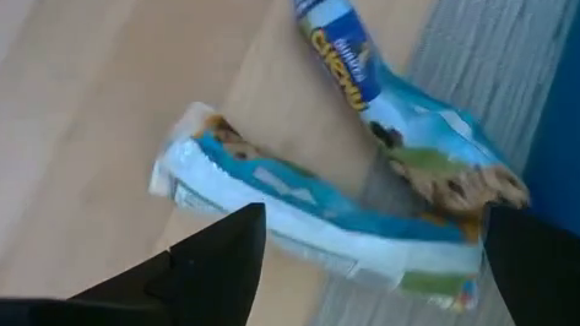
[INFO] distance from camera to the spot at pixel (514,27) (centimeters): 20.3
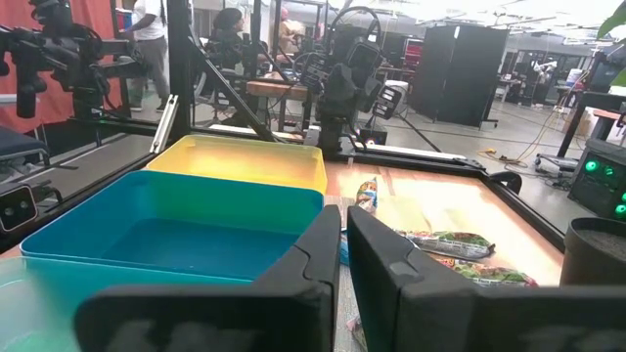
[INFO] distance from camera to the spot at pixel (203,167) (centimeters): 59.0
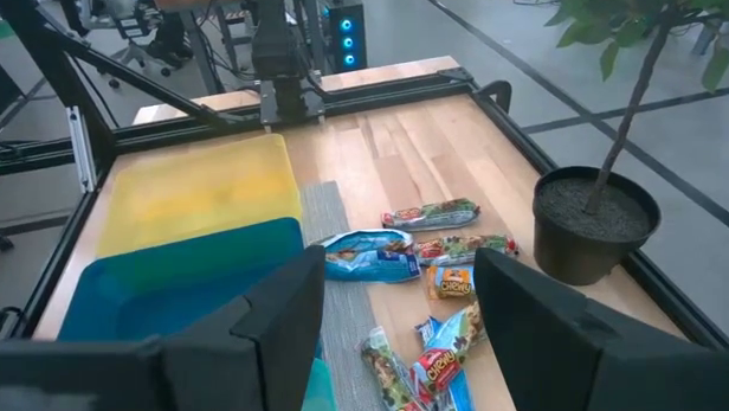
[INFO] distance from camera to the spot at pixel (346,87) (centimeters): 84.3
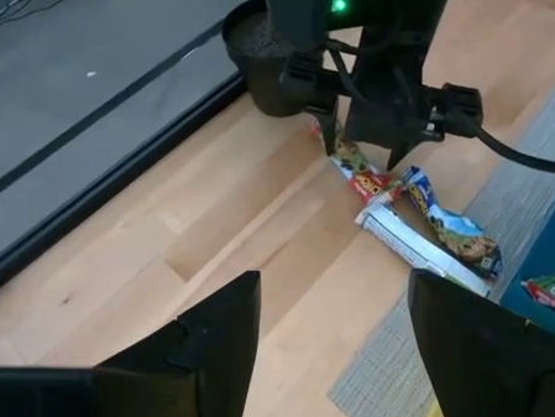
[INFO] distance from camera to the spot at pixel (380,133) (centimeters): 32.6
